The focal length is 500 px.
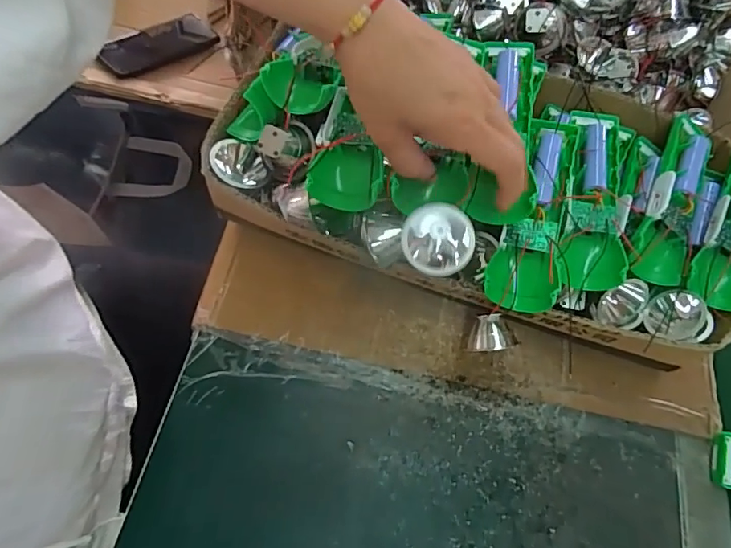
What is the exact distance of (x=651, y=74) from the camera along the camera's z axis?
1.569ft

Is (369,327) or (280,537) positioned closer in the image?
(280,537)

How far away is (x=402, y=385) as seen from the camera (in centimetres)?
39.7

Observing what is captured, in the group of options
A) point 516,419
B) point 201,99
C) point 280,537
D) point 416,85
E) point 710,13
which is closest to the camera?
point 416,85

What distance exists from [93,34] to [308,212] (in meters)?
0.154

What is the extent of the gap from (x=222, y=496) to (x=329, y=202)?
212 millimetres

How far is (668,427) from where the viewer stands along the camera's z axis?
1.258ft

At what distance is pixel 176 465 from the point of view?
36.2cm

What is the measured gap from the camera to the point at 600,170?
36.8cm

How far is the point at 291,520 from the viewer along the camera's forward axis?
14.04 inches

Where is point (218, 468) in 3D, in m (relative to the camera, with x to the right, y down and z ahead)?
(-0.099, 0.134, 0.366)

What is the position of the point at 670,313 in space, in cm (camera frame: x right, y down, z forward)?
(23.0, 3.0, 35.7)

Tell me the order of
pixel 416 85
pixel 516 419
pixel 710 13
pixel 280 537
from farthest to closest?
pixel 710 13, pixel 516 419, pixel 280 537, pixel 416 85

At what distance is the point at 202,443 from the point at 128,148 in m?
0.672

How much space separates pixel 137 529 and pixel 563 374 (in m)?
0.319

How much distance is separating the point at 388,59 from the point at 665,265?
0.897ft

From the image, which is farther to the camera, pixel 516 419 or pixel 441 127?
pixel 516 419

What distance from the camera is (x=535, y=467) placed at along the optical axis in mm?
378

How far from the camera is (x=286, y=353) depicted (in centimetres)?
40.1

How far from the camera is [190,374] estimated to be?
1.276 ft

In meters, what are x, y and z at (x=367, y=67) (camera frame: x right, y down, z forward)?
(0.002, -0.106, 0.254)

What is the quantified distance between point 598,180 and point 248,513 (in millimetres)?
346

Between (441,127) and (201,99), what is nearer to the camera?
(441,127)
